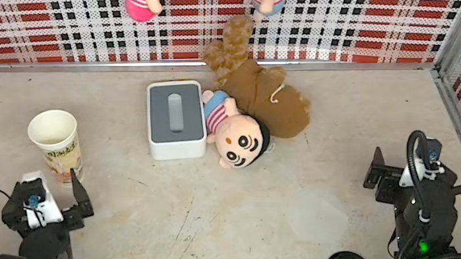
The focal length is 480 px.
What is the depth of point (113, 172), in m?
1.038
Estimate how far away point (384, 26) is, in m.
1.208
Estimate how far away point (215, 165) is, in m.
1.037
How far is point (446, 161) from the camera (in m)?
1.056
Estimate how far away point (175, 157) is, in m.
1.049
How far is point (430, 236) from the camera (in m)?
0.699
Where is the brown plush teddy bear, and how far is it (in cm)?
(257, 89), 103.5 cm
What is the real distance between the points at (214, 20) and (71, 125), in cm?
47.8
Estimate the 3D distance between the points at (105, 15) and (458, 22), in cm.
85.7
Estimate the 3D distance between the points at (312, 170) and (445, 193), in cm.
36.5
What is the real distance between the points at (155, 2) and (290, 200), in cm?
49.9
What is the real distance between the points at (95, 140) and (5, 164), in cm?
20.1
